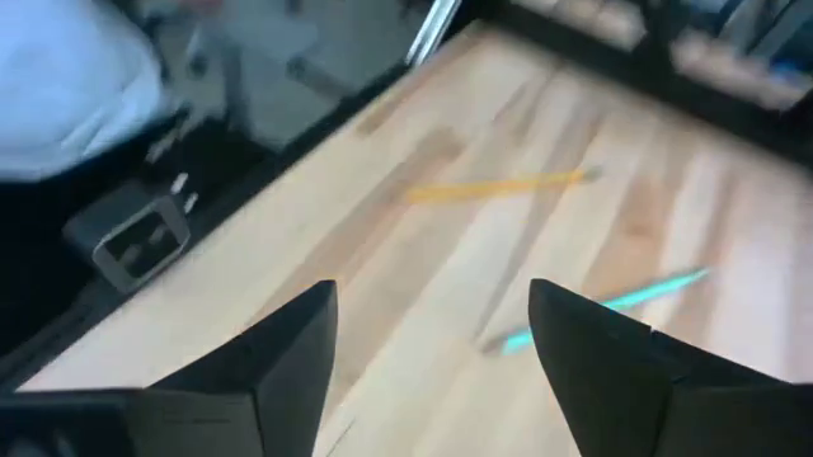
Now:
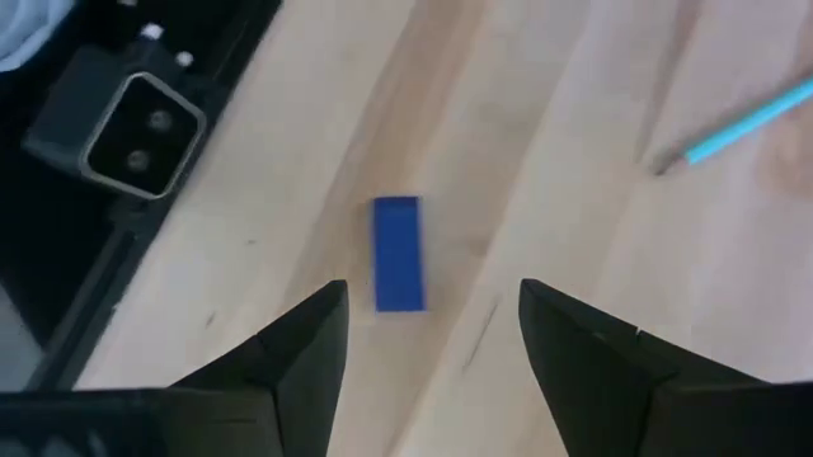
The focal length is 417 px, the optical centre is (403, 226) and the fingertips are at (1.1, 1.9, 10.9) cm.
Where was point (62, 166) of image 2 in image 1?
[82, 246]
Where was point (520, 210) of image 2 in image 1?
[388, 357]
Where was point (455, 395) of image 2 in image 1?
out of view
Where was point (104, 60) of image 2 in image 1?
[142, 193]
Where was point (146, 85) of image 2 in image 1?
[158, 216]
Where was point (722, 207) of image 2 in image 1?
[524, 386]
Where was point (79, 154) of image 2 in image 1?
[99, 240]
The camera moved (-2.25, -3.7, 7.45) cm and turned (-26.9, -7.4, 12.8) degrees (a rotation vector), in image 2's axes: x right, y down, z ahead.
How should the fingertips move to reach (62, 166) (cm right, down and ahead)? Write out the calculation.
Match in image 1: (82, 246)
Lens distortion: small
Corrected for the turn = (82, 246) rotated by (26.9, 7.4, -12.8) degrees = (138, 114)
Parallax in x = 138 - 62 = 76 px
Pixels from centre = 138 - 403 = -265 px
Depth = (focal length × move right - pixels from centre × move ahead) / parallax = (417 × (-2.25) - (-265) × 7.45) / 76 = (-938.25 - (-1974.25)) / 76 = 1036 / 76 = 13.6 cm
Right of the camera ≈ -11.3 cm
Down from the camera ≈ -2.0 cm
Offset = (right, down, depth) - fingertips = (-11.3, -2.0, 13.6) - (1.1, 1.9, 10.9) = (-12.4, -3.9, 2.7) cm
Between the fingers? no
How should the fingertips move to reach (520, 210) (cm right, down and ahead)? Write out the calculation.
Match in image 1: (388, 357)
Lens distortion: small
Corrected for the turn = (388, 357) rotated by (26.9, 7.4, -12.8) degrees = (449, 152)
Parallax in x = 449 - 520 = -71 px
Pixels from centre = 449 - 403 = 46 px
Depth = (focal length × move right - pixels from centre × move ahead) / parallax = (417 × (-2.25) - 46 × 7.45) / (-71) = (-938.25 - 342.7) / (-71) = -1280.95 / (-71) = 18.0 cm
Right of the camera = (x - centre x) × depth / focal length = (520 - 403) × 18.0 / 417 = 5.1 cm
Down from the camera = (y - centre y) × depth / focal length = (210 - 226) × 18.0 / 417 = -0.7 cm
Offset = (right, down, depth) - fingertips = (5.1, -0.7, 18.0) - (1.1, 1.9, 10.9) = (4.0, -2.6, 7.1) cm
Between the fingers? no
